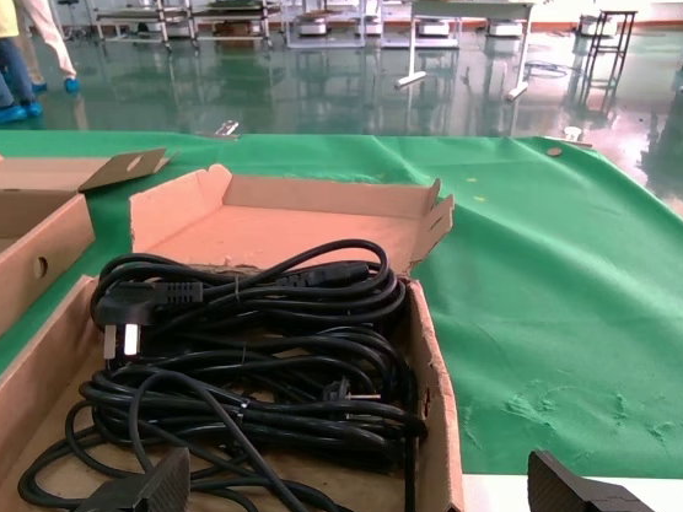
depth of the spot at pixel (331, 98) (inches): 135
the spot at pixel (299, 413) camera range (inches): 10
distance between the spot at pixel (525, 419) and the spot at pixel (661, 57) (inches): 198
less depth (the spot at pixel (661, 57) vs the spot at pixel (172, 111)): spot at pixel (172, 111)
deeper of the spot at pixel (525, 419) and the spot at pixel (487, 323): spot at pixel (487, 323)
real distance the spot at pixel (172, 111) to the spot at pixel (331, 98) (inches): 43
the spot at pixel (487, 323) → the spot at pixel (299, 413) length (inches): 7
